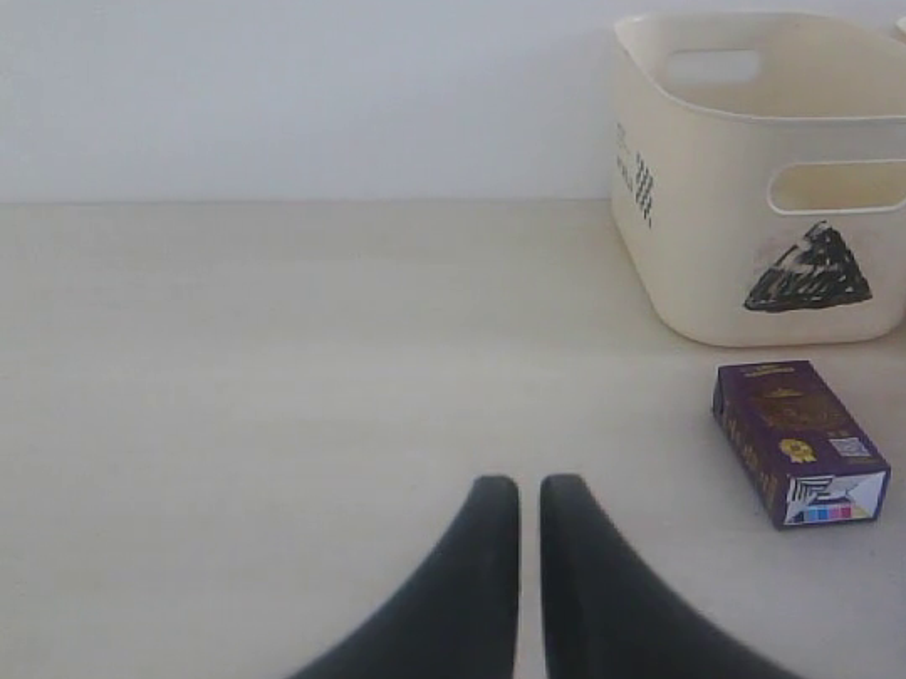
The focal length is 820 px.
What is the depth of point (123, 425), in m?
0.423
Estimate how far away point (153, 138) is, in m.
0.630
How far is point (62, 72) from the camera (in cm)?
59.9
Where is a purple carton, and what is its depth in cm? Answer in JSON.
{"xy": [817, 471], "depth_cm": 35.2}
